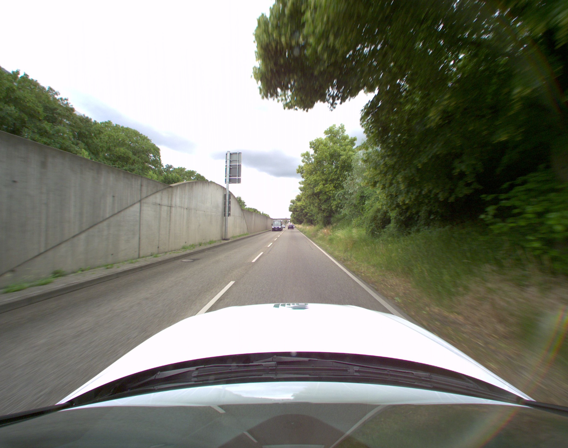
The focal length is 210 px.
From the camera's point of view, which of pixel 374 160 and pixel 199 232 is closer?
pixel 374 160

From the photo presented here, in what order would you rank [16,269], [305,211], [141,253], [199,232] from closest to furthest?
1. [16,269]
2. [141,253]
3. [199,232]
4. [305,211]

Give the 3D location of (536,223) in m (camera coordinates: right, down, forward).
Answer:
(3.70, 0.02, 3.16)

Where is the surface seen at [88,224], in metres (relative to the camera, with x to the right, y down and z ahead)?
(-5.98, 0.05, 6.38)

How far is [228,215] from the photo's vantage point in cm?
1900

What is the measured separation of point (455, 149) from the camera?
14.7ft

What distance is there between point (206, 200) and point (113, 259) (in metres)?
8.30

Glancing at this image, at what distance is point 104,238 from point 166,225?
3413 millimetres

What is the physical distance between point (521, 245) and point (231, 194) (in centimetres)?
2062

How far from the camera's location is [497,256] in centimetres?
410

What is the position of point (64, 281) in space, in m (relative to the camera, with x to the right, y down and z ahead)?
(-5.38, 1.41, 5.11)

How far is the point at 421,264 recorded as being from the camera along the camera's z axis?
511 centimetres

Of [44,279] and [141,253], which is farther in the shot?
[141,253]

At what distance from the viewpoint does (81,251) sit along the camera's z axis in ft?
20.2

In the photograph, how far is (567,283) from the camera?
9.61 feet

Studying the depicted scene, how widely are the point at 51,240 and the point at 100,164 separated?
2683mm

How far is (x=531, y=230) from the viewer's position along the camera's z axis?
3.54 meters

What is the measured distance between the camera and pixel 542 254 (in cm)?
348

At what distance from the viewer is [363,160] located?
565 cm

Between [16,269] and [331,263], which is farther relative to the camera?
[331,263]

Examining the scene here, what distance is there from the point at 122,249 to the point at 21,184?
3.41 meters

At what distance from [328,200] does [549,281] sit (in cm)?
1867

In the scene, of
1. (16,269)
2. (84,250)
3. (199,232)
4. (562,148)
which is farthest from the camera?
(199,232)
